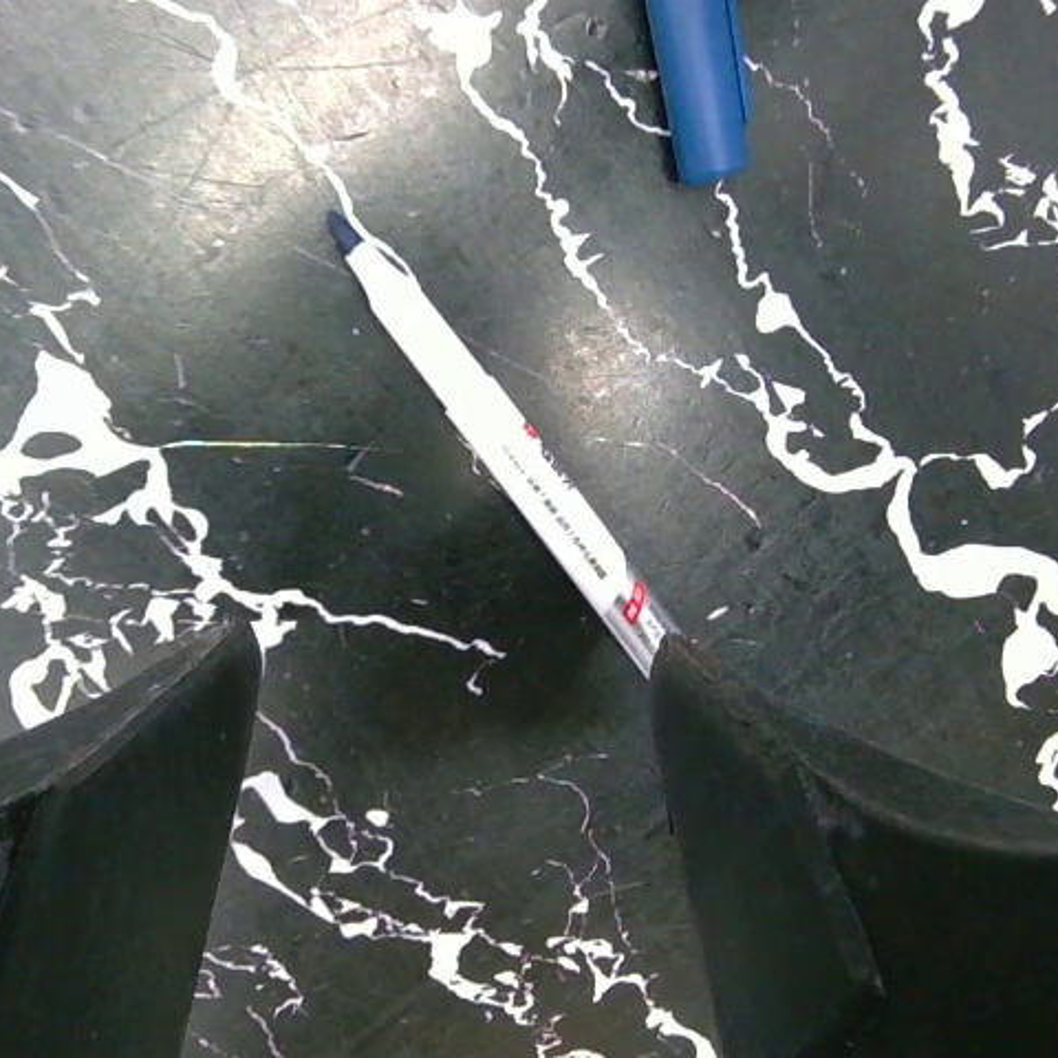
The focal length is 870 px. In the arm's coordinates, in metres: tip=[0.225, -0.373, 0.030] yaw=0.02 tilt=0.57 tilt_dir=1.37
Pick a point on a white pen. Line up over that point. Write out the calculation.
White pen: at (505, 441)
Spot straight below the gripper: (439, 612)
Offset right in the image ≈ 0.011 m
Offset up in the image ≈ 0.034 m
Image right, in the arm's axes = (cos(yaw), sin(yaw)) = (cos(0.02), sin(0.02)) = (1.000, 0.020)
Image up, in the arm's axes = (-sin(yaw), cos(yaw)) = (-0.020, 1.000)
Move = offset right * image right + offset up * image up = 0.011 * (1.000, 0.020) + 0.034 * (-0.020, 1.000) = (0.010, 0.034) m
Target = tip + move = (0.225, -0.373) + (0.010, 0.034) = (0.235, -0.339) m
Length of the move = sqrt(0.010^2 + 0.034^2) = 0.035 m
Already lined up (within 0.02 m)? 0.035 >= 0.02, so no
